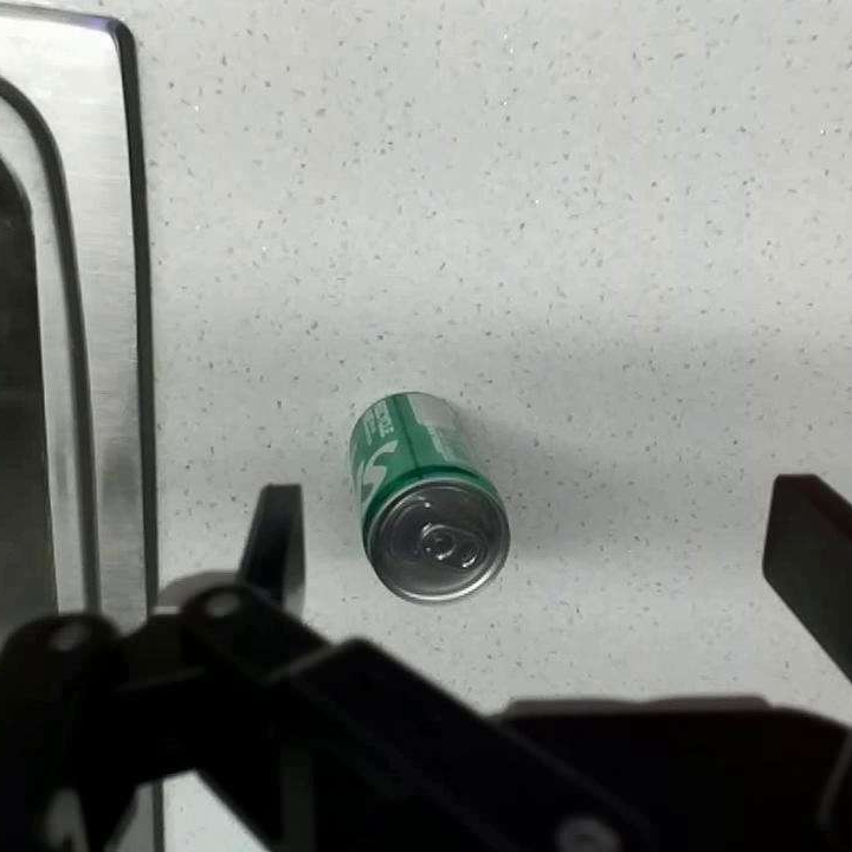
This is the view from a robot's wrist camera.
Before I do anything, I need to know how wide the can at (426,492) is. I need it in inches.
Around 2.0 inches.

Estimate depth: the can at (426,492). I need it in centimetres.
Around 31.3 centimetres.

